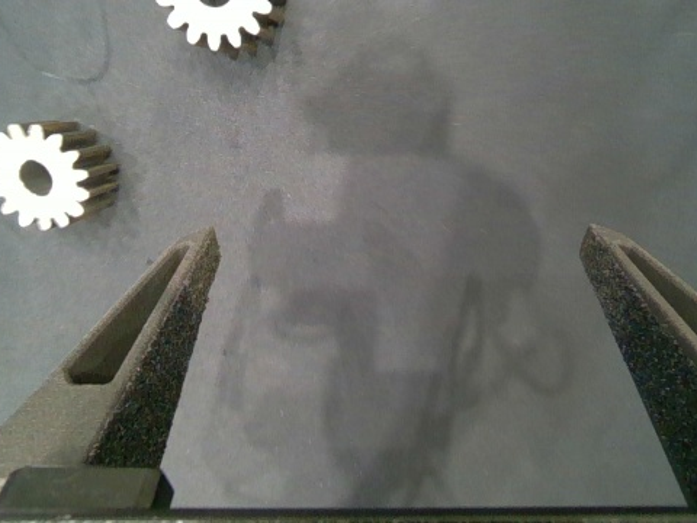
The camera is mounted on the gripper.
From the lens, the spot at pixel column 546, row 372 is about 23.4 cm away.
From where the picture was taken, the spot at pixel column 275, row 363 is about 24.1 cm away.
The spot at pixel column 416, row 176 lies at roughly 20.6 cm from the camera.
The spot at pixel column 90, row 346 lies at a distance from the spot at pixel column 546, row 372 of about 21.3 cm.
Checking the spot at pixel column 494, row 241 against the spot at pixel column 90, row 346, the farther from the camera turns out to be the spot at pixel column 494, row 241.
